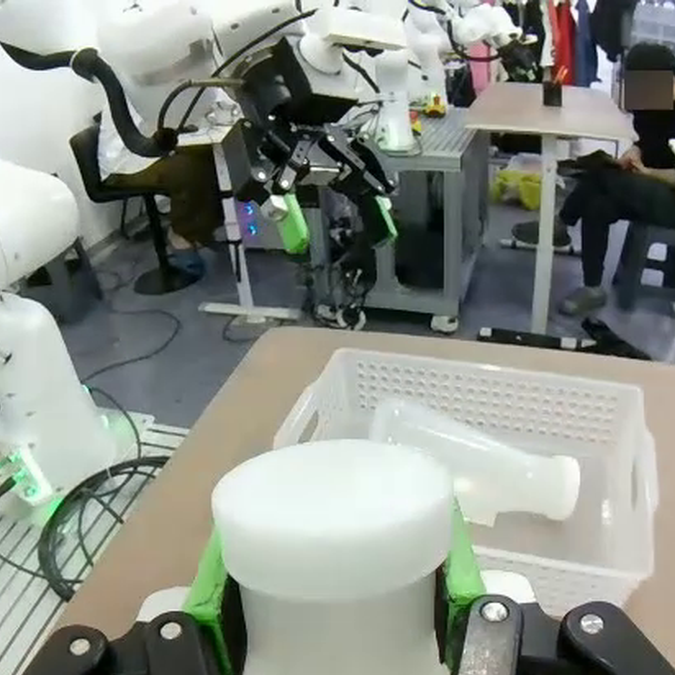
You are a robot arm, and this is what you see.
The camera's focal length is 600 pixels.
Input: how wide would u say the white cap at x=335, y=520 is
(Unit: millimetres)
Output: 46 mm
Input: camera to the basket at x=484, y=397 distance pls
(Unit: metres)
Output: 0.540 m
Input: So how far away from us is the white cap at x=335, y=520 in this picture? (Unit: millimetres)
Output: 107 mm
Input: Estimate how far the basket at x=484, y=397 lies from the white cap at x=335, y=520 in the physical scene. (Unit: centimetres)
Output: 45.7 cm
